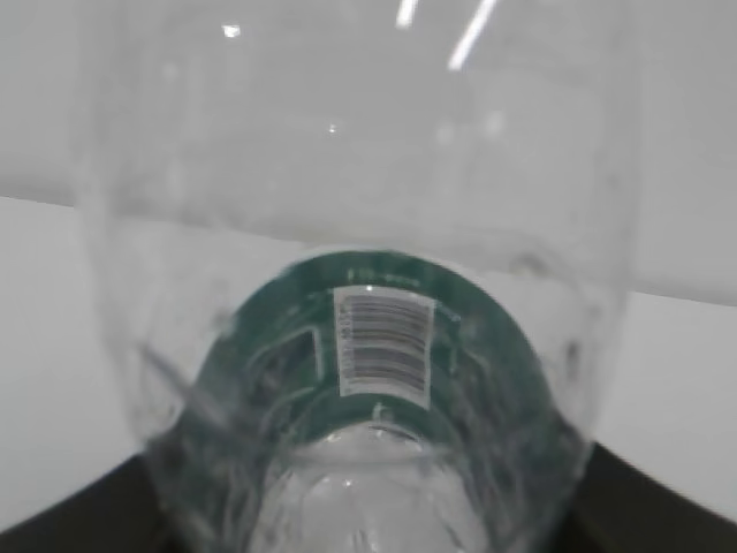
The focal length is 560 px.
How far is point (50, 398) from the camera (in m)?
0.268
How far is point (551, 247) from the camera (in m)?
0.384
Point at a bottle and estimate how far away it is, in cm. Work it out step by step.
Pixel: (359, 206)
Opposite edges: (98, 276), (627, 276)
Size in the image = 627 - 98 = 529 px
Physical size: about 34.1 cm
Distance = focal length * physical size / size in the image = 560 * 34.1 / 529 = 36.1 cm
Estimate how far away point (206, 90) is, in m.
0.371
